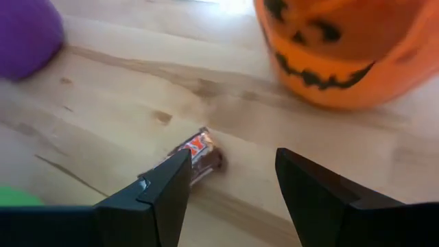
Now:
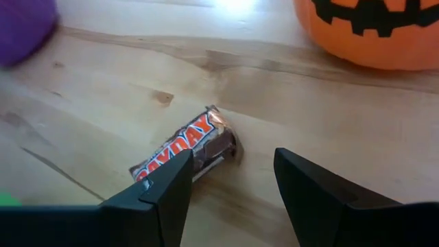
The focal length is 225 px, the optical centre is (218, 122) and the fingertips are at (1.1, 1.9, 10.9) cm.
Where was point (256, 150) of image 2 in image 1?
[239, 163]
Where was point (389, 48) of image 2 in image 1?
[327, 96]
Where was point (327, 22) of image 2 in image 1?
[287, 75]
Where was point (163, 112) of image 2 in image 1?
[162, 130]
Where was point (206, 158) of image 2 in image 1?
[200, 169]
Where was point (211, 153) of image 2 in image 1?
[203, 165]
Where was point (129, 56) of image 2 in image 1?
[132, 78]
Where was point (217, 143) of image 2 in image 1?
[208, 158]
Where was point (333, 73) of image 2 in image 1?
[296, 105]
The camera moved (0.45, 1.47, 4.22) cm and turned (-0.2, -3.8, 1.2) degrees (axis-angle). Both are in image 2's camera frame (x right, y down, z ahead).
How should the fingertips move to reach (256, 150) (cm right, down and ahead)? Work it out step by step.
Match in image 1: (239, 163)
Lens distortion: small
With the camera's turn undone = (239, 163) rotated by (0.2, 3.8, -1.2) degrees = (255, 162)
Parallax in y = 162 - 150 = 12 px
Pixels from centre = 162 - 122 = 40 px
Depth = (focal length · move down - pixels from centre · move ahead) / parallax = (225 · 1.47 - 40 · 4.22) / 12 = (330.75 - 168.8) / 12 = 161.95 / 12 = 13.5 cm
Right of the camera = (x - centre x) · depth / focal length = (256 - 218) · 13.5 / 225 = 2.3 cm
Down from the camera = (y - centre y) · depth / focal length = (150 - 122) · 13.5 / 225 = 1.7 cm
From the fingertips = (right, down, depth) - fingertips = (2.3, 1.7, 13.5) - (1.1, 1.9, 10.9) = (1.2, -0.2, 2.6) cm
Between the fingers? no
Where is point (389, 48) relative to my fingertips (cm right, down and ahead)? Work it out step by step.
Match in image 1: (327, 96)
Lens distortion: small
With the camera's turn undone = (327, 96) rotated by (0.2, 3.8, -1.2) degrees = (346, 92)
Parallax in y = 92 - 48 = 44 px
Pixels from centre = 92 - 122 = -30 px
Depth = (focal length · move down - pixels from centre · move ahead) / parallax = (225 · 1.47 - (-30) · 4.22) / 44 = (330.75 - (-126.6)) / 44 = 457.35 / 44 = 10.4 cm
Right of the camera = (x - centre x) · depth / focal length = (389 - 218) · 10.4 / 225 = 7.9 cm
Down from the camera = (y - centre y) · depth / focal length = (48 - 122) · 10.4 / 225 = -3.4 cm
From the fingertips = (right, down, depth) - fingertips = (7.9, -3.4, 10.4) - (1.1, 1.9, 10.9) = (6.8, -5.3, -0.5) cm
Between the fingers? no
